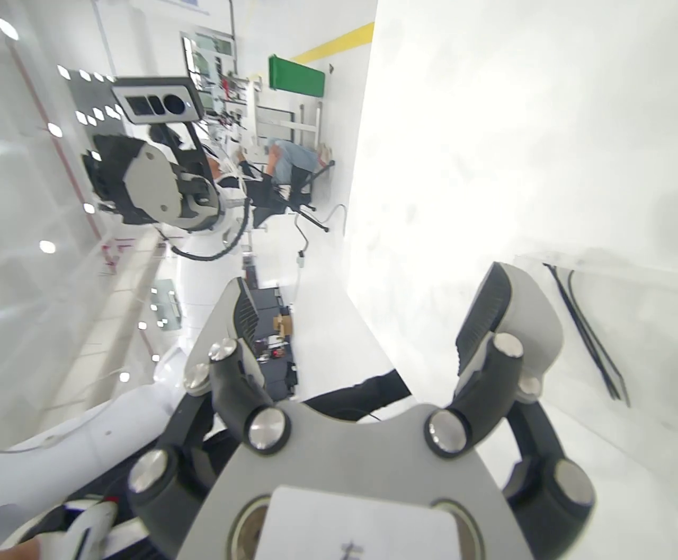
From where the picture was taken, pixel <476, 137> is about 225 mm away.
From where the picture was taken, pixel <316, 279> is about 3095 mm away.
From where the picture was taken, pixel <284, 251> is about 4627 mm away.
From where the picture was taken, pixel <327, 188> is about 2486 mm away.
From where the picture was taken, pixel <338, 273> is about 2424 mm away.
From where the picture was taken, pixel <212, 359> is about 78 mm away.
